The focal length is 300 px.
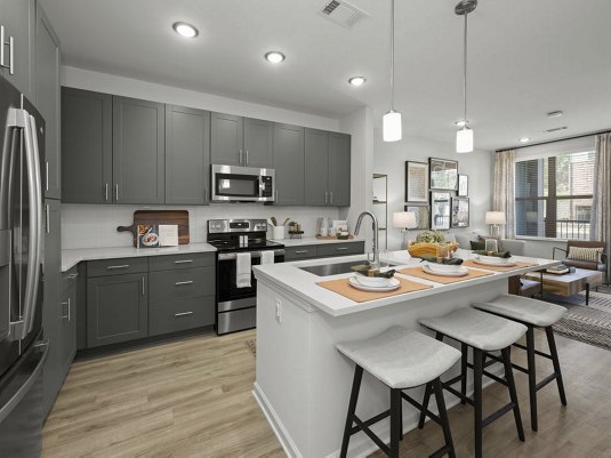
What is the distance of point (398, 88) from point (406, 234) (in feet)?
9.13

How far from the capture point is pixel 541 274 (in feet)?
12.8

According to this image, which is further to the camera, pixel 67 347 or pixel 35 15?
pixel 67 347

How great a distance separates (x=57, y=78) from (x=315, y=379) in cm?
260

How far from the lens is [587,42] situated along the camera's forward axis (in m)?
2.50

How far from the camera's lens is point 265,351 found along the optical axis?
1919 millimetres

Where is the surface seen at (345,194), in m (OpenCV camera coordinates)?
(0.57, -0.49, 4.29)

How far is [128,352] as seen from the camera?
9.08 feet

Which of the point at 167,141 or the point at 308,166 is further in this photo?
the point at 308,166

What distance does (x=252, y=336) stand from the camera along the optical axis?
3101 mm

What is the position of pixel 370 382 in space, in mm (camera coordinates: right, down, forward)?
(348, 815, 1596)

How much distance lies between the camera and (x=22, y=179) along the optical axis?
1.04 metres

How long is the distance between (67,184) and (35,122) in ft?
6.02

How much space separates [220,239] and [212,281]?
2.33 feet

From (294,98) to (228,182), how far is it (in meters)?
1.34

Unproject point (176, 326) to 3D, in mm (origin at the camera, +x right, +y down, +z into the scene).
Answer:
(-1250, 942, 2925)

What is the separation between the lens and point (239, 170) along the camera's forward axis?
11.4 feet

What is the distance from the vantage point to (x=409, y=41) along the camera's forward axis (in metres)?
2.49

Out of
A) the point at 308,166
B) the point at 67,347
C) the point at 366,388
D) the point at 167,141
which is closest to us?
the point at 366,388

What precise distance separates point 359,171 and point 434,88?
4.33 ft

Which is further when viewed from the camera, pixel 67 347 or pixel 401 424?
pixel 67 347

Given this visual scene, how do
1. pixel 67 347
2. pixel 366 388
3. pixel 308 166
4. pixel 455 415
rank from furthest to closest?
pixel 308 166
pixel 67 347
pixel 455 415
pixel 366 388

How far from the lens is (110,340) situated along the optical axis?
265cm
